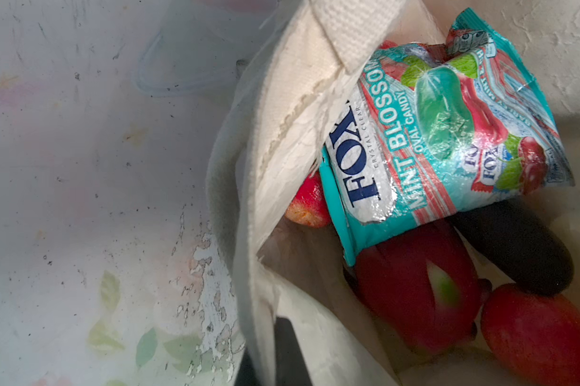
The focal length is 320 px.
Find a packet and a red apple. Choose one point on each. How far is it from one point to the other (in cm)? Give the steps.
Packet: at (443, 141), depth ≈ 17.8 cm
Red apple: at (538, 334), depth ≈ 17.8 cm
Difference in the image plane ≈ 11.4 cm
Depth difference = 17.8 − 17.8 = 0.0 cm
Total distance = √(difference in the image plane² + depth difference²) = √(11.4² + 0.0²) = 11.4 cm
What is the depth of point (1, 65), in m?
0.33
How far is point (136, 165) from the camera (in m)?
0.31
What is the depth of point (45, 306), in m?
0.27
